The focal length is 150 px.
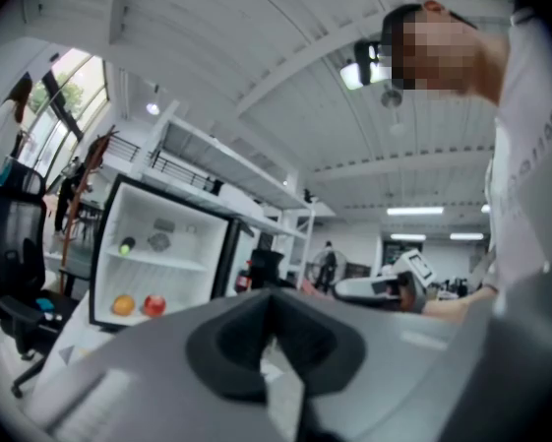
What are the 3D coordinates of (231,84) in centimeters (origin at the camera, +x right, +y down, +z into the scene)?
(-49.0, -156.3, 127.5)

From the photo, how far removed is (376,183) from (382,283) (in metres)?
3.154

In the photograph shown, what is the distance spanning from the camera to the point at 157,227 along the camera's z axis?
1.630 feet

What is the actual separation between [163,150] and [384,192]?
3.798 metres

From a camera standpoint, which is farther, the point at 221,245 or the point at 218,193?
the point at 218,193

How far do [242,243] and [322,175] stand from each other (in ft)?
7.926

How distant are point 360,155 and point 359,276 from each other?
12.164 ft

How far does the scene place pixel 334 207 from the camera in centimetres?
373.3

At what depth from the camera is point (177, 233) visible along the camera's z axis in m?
0.558

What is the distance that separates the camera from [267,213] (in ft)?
14.912

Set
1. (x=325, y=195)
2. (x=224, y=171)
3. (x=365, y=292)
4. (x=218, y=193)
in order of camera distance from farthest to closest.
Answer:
(x=218, y=193)
(x=325, y=195)
(x=224, y=171)
(x=365, y=292)

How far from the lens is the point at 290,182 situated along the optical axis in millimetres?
2459

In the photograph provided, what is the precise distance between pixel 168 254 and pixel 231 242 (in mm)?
294

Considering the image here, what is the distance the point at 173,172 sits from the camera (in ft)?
13.885

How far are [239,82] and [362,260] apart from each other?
5168mm

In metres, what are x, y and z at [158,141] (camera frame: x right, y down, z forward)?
(-1.094, -0.747, 1.056)

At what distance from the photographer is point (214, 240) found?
1.751ft

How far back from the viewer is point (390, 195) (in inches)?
111.61

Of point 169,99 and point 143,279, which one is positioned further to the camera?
point 169,99

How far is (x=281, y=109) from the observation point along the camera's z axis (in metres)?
1.571

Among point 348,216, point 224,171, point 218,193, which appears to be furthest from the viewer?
point 218,193

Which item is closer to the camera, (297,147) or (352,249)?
(297,147)

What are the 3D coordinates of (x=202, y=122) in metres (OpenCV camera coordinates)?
(-1.719, -2.317, 2.852)
